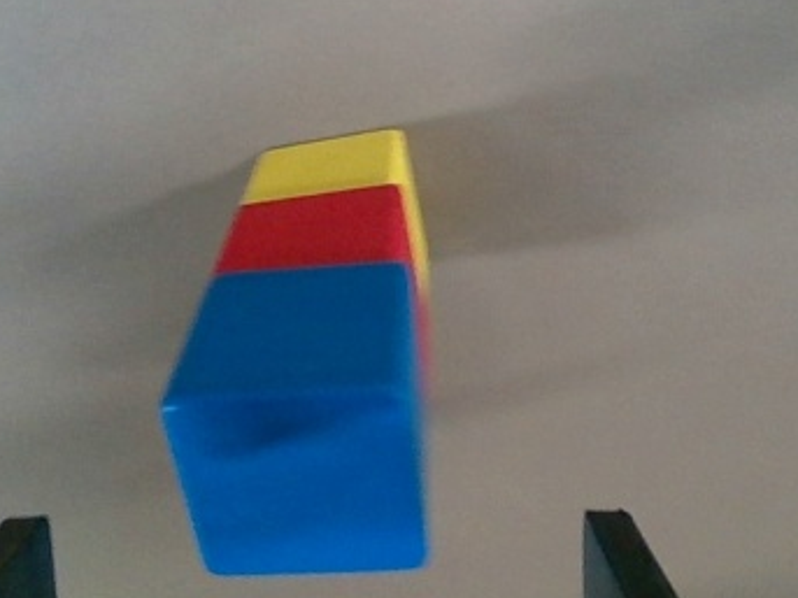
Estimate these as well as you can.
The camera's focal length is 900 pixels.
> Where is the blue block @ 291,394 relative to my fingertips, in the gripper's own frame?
0.6 centimeters to the left, 2.1 centimeters up and 1.2 centimeters forward
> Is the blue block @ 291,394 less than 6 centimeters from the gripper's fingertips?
Yes
